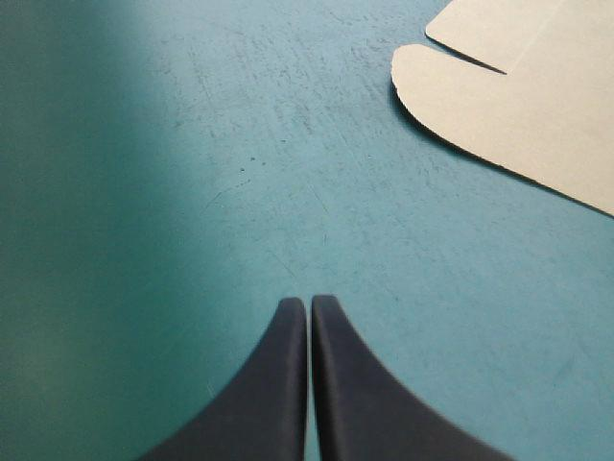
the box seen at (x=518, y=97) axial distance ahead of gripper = 31 centimeters
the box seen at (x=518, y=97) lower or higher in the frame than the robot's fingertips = higher
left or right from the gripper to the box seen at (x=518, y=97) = right
